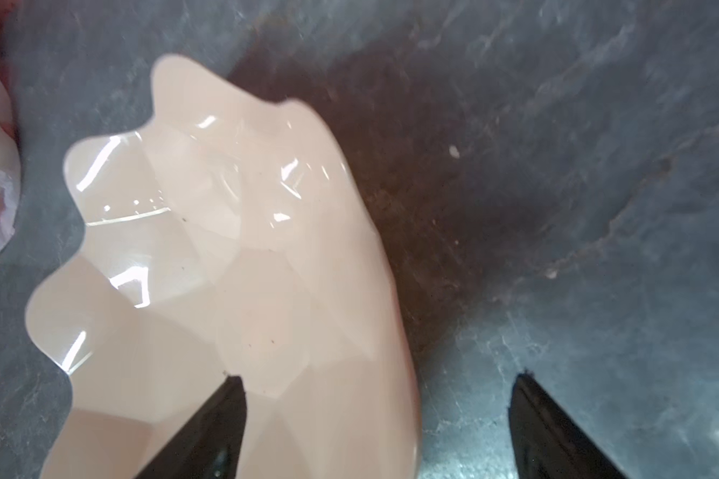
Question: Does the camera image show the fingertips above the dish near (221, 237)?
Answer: No

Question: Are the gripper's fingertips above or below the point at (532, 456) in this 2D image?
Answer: Above

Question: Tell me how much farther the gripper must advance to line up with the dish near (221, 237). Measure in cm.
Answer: 13.1 centimetres

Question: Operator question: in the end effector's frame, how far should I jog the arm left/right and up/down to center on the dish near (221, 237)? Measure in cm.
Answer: Left: 9.2 centimetres, down: 3.9 centimetres

